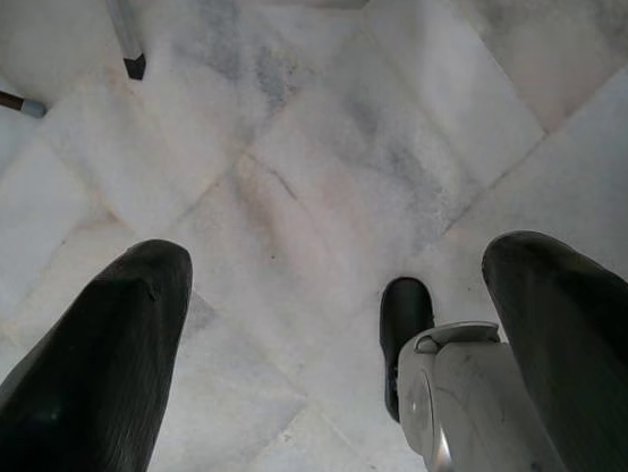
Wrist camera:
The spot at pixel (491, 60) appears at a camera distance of 61.0 cm.
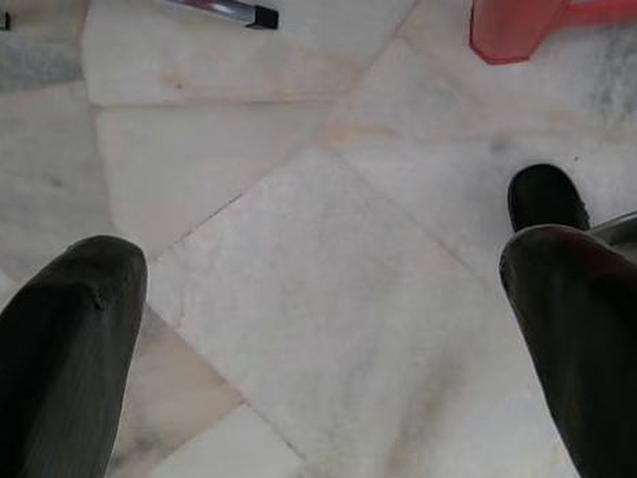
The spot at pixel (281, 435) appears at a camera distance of 69.9 cm.
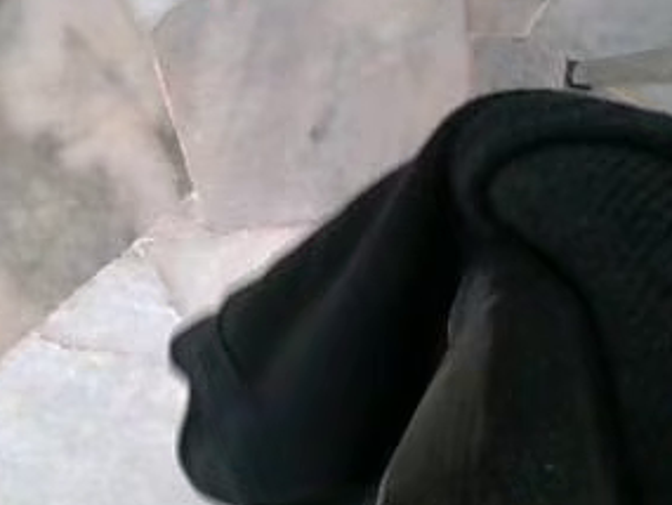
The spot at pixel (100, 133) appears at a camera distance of 76.8 cm.
